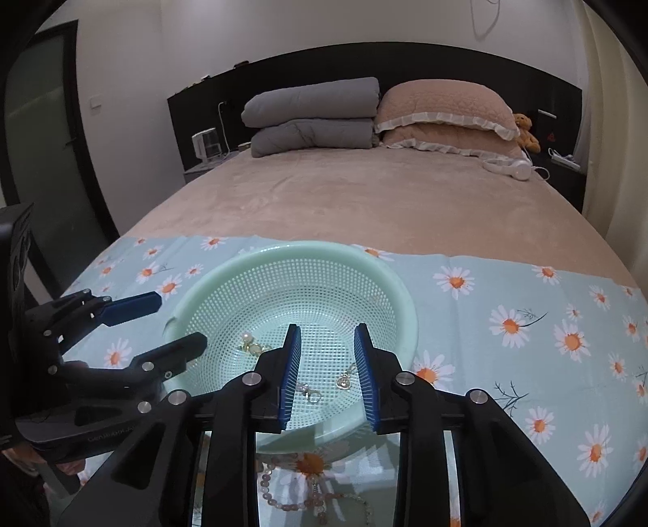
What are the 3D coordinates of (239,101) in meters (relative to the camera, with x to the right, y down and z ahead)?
(-0.568, -1.142, 1.349)

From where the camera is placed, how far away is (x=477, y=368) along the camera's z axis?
0.654 ft

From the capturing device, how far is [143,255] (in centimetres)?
47.2

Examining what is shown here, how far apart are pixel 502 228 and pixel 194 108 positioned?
2.08 m

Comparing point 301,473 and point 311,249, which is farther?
point 311,249

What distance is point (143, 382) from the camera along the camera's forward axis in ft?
0.29

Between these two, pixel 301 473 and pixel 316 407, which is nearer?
pixel 301 473

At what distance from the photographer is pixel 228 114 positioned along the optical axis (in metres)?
1.41

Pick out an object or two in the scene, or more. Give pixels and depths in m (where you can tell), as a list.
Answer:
- pink bead necklace [284,499]
- daisy cloth [506,320]: 0.234 m
- pink pillow [446,110]: 0.781 m
- gold charm [343,380]: 0.215 m

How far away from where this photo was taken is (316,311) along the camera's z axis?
287mm

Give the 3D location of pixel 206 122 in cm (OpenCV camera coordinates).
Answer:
(-88.8, -112.0, 150.7)

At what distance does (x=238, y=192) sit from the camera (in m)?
0.69

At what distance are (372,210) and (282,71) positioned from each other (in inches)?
52.54

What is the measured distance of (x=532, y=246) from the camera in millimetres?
333

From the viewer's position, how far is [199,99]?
1.39 meters

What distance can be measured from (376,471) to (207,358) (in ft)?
0.63

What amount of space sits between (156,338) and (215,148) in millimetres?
1529

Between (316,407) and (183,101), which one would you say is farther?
(183,101)
